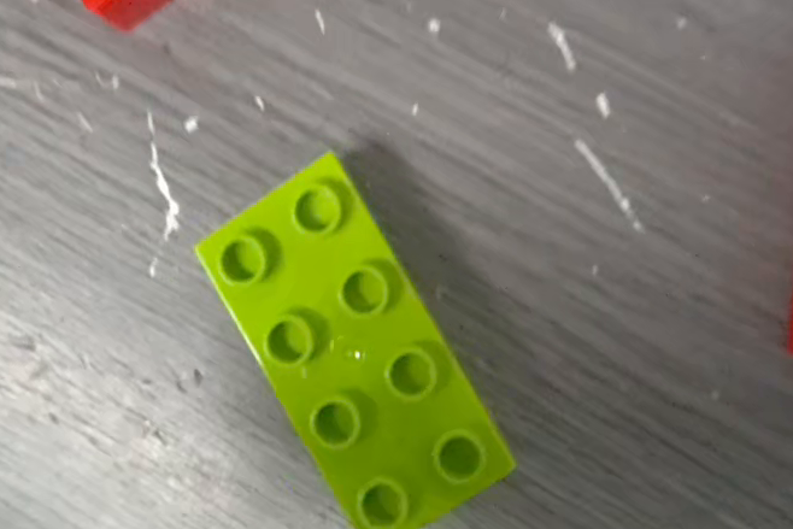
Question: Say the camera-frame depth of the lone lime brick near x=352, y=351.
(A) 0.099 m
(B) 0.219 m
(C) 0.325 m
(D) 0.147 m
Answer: (D)

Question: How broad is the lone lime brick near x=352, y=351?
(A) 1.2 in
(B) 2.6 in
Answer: (A)

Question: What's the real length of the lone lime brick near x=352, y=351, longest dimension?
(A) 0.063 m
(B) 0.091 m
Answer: (A)

